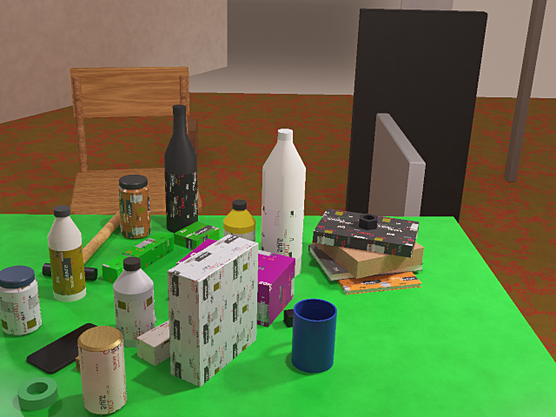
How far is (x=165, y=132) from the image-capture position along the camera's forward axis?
4.715 meters

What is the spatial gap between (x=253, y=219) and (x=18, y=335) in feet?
1.708

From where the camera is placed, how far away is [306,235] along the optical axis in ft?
5.543

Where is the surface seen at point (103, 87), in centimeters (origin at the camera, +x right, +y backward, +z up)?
(-63.1, -255.2, 43.9)

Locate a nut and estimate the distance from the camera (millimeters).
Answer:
[367,221], 1495 millimeters

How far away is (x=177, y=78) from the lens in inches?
102.03

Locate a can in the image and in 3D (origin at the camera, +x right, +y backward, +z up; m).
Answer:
(102,369), at (-0.258, -1.039, -0.238)

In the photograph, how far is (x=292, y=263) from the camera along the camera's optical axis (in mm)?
1373

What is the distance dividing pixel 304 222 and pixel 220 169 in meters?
2.361

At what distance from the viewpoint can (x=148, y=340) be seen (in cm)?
119.3

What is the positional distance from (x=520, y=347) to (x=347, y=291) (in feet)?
1.141

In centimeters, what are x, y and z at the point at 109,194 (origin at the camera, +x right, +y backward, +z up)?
(-58.7, -246.3, 5.0)

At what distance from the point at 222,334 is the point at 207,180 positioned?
9.134ft

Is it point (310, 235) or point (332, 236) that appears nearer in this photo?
point (332, 236)

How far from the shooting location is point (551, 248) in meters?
3.234

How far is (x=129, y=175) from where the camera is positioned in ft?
5.359

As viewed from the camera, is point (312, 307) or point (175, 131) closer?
point (312, 307)

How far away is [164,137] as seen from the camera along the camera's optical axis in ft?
15.118

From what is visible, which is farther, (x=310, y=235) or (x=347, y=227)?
(x=310, y=235)
